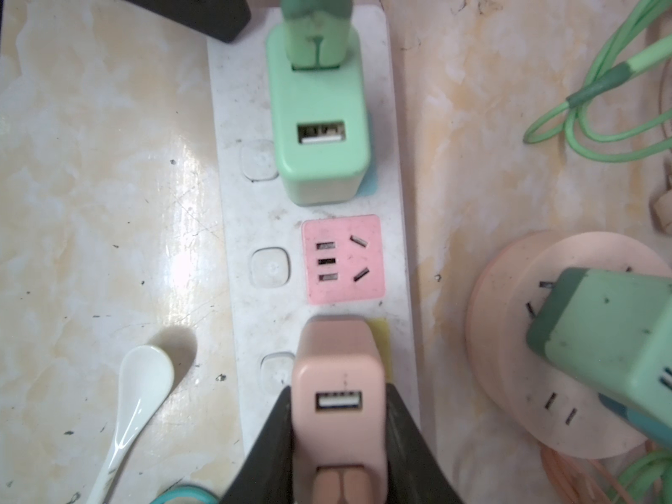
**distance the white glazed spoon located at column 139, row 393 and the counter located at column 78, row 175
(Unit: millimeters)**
105 millimeters

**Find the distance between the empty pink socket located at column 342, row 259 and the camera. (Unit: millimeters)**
121 millimeters

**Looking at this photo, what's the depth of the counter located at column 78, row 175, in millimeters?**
140 millimeters

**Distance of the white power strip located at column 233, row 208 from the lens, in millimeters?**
116 millimeters

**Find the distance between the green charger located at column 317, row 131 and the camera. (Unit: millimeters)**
75 millimeters

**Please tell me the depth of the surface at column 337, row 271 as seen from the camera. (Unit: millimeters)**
121 millimeters

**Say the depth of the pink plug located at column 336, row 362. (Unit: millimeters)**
77 millimeters

